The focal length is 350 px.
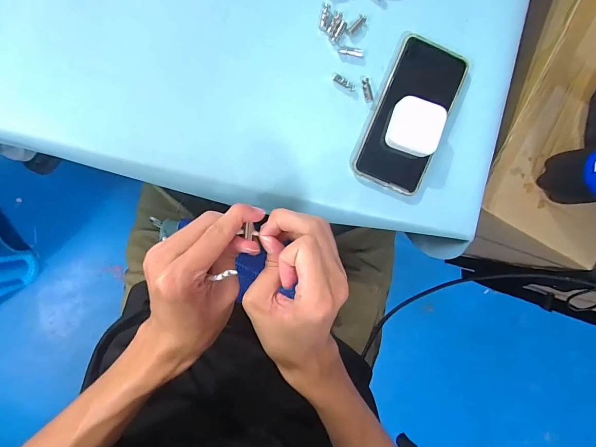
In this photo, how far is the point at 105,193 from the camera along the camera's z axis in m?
1.129

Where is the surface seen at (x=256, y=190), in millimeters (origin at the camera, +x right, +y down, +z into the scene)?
(-47, -37, 397)

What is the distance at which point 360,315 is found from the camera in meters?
0.491

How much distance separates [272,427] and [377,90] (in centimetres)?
39.0

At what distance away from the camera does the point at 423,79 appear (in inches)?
15.41

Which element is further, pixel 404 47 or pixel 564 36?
pixel 564 36

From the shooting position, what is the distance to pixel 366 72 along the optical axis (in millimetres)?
396

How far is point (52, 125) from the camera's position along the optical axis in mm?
389

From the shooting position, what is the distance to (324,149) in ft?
1.301

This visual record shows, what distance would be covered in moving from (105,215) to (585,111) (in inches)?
47.30

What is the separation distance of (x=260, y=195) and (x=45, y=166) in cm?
79.9

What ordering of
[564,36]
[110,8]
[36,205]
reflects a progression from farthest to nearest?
[36,205], [564,36], [110,8]

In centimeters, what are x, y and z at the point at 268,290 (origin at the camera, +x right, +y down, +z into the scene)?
(-2.3, 5.4, 28.4)

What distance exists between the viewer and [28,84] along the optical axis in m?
0.380

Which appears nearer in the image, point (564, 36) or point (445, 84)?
point (445, 84)

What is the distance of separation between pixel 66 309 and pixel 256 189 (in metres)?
1.032

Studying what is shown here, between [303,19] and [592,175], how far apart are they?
351mm

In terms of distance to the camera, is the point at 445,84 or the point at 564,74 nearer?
the point at 445,84

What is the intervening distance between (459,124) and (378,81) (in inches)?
4.14

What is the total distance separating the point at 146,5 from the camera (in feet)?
1.235

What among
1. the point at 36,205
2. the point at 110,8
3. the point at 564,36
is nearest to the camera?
the point at 110,8

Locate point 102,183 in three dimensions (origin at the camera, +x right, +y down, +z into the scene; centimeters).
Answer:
(-62.0, -12.8, 112.4)

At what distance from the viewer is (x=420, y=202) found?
15.89 inches
